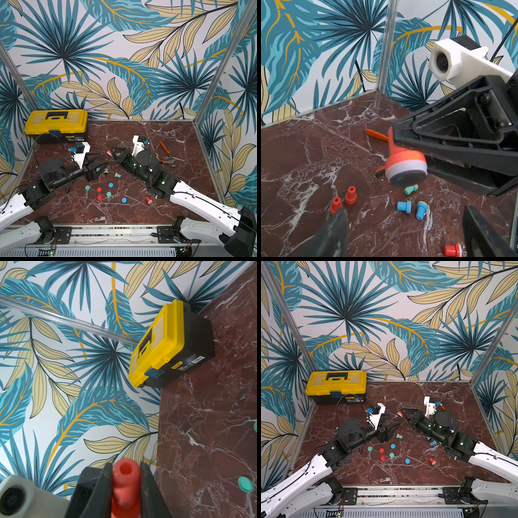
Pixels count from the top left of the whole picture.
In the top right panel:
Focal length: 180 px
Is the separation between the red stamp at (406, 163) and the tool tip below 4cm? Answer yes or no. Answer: yes
